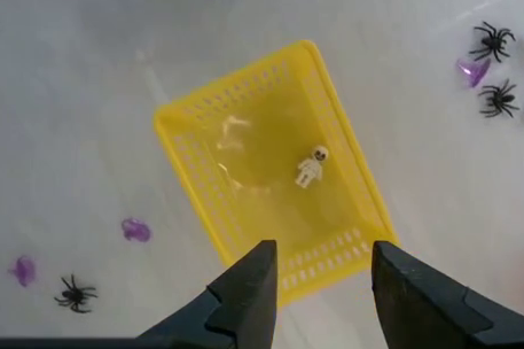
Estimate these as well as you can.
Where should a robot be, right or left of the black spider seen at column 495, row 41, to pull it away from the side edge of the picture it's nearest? left
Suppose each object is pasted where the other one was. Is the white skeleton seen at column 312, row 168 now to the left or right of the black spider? right
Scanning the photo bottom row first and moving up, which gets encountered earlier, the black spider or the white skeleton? the white skeleton
